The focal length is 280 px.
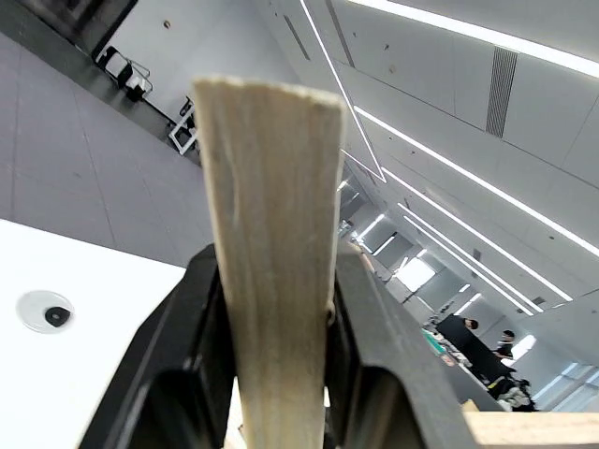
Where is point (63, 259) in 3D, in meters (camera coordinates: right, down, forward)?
(-0.305, 0.029, 0.369)

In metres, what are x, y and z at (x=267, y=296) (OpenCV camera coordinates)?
(-0.007, 0.013, 0.062)

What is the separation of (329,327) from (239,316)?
0.021m

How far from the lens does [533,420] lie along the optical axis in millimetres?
143

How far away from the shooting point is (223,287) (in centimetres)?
6.3

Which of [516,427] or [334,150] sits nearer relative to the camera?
[334,150]

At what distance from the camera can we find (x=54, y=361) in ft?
0.899

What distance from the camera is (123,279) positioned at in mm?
422

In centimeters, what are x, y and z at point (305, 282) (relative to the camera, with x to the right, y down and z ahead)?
(0.2, 1.0, 6.1)

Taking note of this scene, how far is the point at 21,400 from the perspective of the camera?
9.09 inches

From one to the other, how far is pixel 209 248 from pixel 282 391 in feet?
0.142

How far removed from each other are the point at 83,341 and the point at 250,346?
0.340 m

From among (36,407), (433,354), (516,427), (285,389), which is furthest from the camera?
(36,407)

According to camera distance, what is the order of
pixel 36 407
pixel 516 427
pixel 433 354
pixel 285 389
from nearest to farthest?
1. pixel 433 354
2. pixel 285 389
3. pixel 516 427
4. pixel 36 407

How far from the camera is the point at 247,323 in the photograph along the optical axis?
2.57 inches

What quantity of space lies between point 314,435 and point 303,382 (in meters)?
0.023

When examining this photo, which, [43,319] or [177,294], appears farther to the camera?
[43,319]

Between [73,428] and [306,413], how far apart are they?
0.285 m

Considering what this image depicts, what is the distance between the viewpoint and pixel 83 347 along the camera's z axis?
305mm

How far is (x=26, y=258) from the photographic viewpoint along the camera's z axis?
0.332 meters

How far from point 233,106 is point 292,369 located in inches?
2.41

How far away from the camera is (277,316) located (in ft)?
0.211
